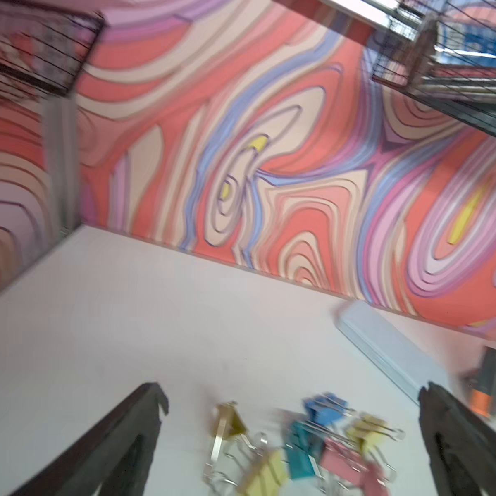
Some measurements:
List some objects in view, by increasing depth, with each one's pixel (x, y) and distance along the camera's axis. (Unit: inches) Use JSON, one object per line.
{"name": "yellow binder clip", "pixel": [228, 424], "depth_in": 12.3}
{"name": "teal binder clip", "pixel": [301, 466], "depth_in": 12.3}
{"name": "pink binder clip", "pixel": [342, 461], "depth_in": 13.1}
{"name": "yellow binder clip", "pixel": [368, 431], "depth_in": 14.5}
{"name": "blue binder clip", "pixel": [325, 409], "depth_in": 14.6}

